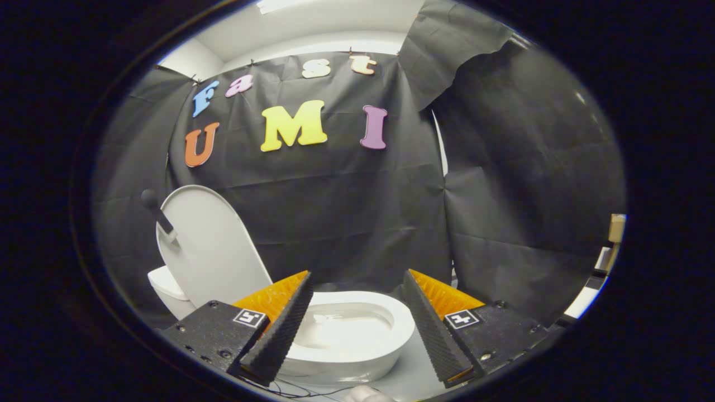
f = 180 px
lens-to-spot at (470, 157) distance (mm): 720
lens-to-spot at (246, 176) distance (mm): 938
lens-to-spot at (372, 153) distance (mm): 1034
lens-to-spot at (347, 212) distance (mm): 1055
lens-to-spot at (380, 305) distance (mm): 449
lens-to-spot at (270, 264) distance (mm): 1015
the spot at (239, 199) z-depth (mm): 945
